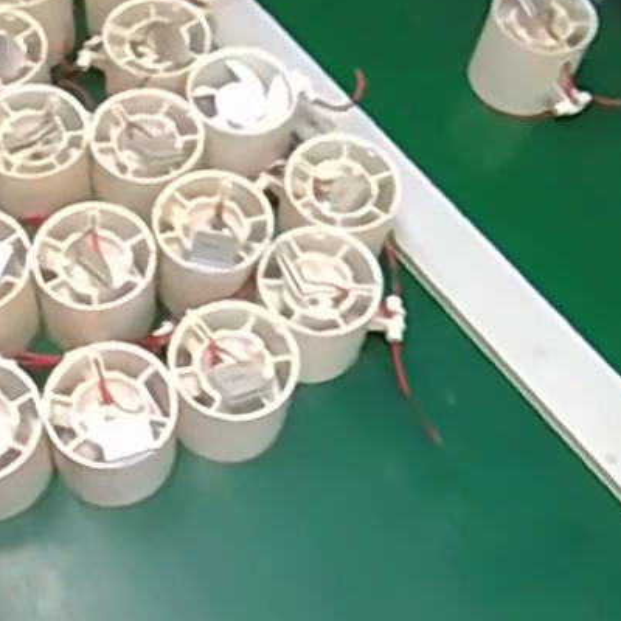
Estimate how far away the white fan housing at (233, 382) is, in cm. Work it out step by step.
Endpoints: (232, 300), (232, 464)
True size ≈ 7.2 cm
Size in the image = 464 - 300 = 164 px
Focal length ≈ 1030 px
Distance from the camera = focal length * true size / size in the image = 1030 * 7.2 / 164 = 45.2 cm
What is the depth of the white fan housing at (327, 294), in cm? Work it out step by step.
Endpoints: (319, 225), (319, 384)
True size ≈ 7.3 cm
Size in the image = 384 - 225 = 159 px
Distance from the camera = focal length * true size / size in the image = 1030 * 7.3 / 159 = 47.3 cm
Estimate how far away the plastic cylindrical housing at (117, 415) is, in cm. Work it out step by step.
Endpoints: (112, 341), (112, 509)
True size ≈ 7.2 cm
Size in the image = 509 - 341 = 168 px
Distance from the camera = focal length * true size / size in the image = 1030 * 7.2 / 168 = 44.1 cm
